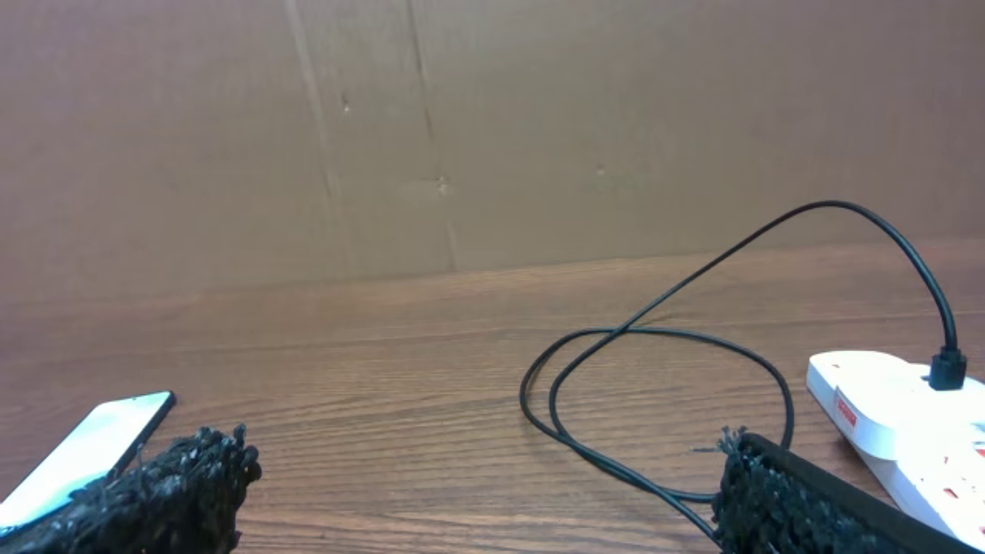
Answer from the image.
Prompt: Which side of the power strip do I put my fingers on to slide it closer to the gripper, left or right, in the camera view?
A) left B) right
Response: B) right

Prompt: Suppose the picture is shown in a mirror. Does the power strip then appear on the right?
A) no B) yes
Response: A) no

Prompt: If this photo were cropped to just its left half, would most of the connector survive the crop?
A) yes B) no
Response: B) no

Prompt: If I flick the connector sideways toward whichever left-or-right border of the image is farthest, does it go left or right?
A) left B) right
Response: A) left

